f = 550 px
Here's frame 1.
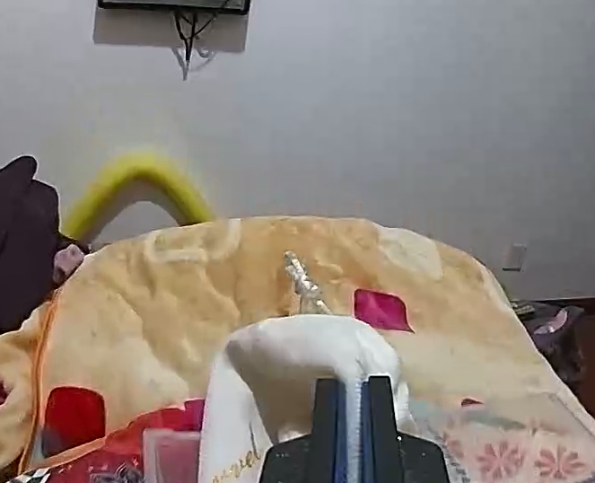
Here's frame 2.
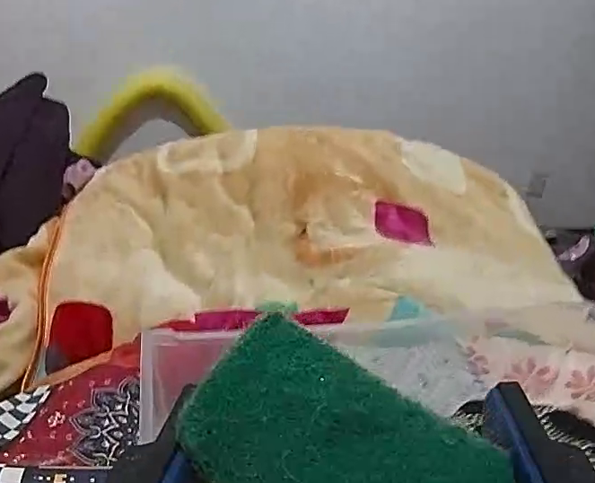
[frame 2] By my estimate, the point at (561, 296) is 0.70 m from the camera.
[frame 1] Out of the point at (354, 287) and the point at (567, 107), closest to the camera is the point at (354, 287).
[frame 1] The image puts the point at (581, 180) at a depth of 1.85 m.
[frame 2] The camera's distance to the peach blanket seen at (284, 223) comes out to 0.74 m.
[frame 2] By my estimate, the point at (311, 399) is 0.10 m from the camera.
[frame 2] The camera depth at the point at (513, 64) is 1.60 m.
